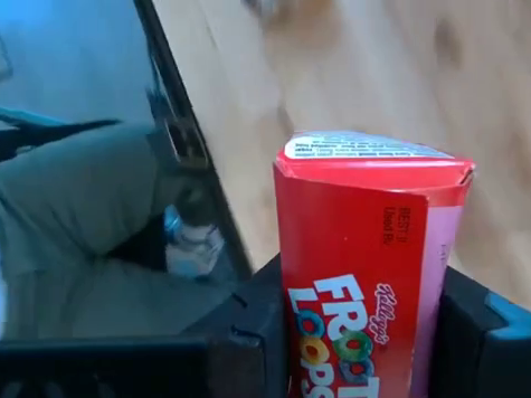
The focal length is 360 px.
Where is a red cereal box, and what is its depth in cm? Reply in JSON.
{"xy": [370, 268], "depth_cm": 6.8}
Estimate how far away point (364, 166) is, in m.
0.066
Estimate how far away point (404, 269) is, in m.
0.067
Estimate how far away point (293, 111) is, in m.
0.351
